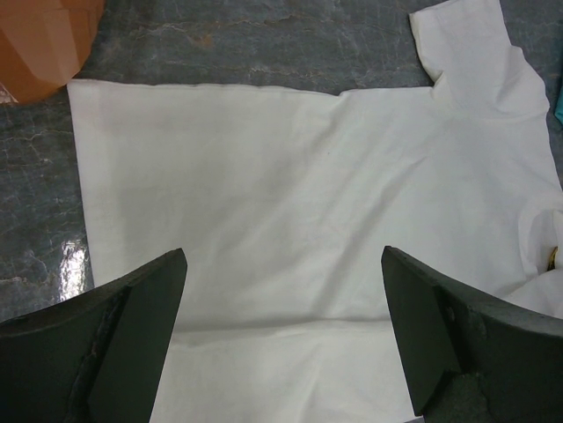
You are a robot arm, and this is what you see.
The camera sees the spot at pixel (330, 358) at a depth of 0.338 m.
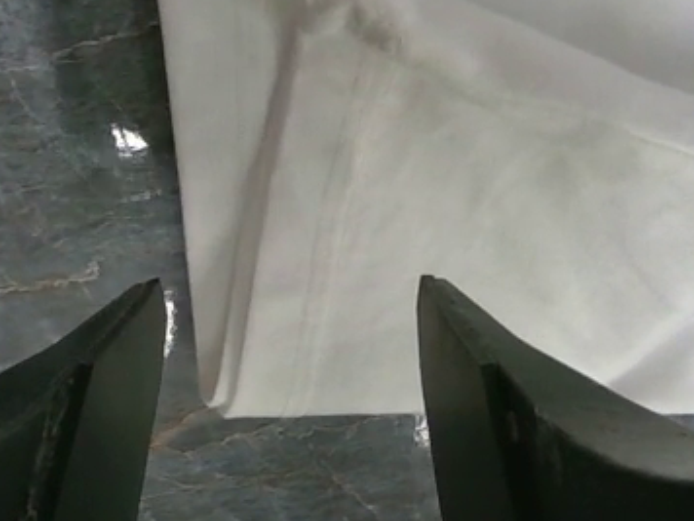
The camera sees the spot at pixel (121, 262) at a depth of 0.183 m.
